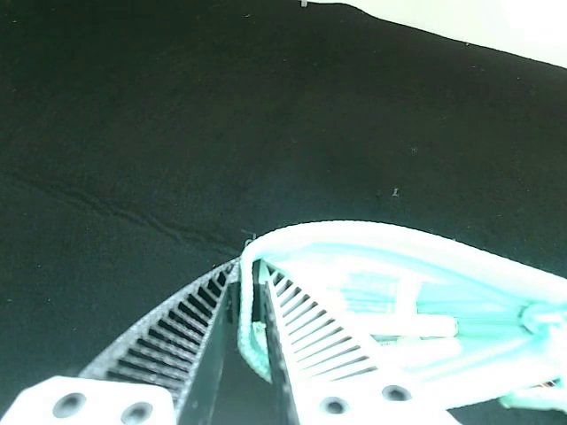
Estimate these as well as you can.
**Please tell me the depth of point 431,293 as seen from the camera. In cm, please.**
16.2 cm

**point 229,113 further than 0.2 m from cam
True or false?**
true

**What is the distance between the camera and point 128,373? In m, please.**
0.084 m

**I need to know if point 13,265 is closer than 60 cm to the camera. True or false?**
true

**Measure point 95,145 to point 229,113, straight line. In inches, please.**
4.4 in

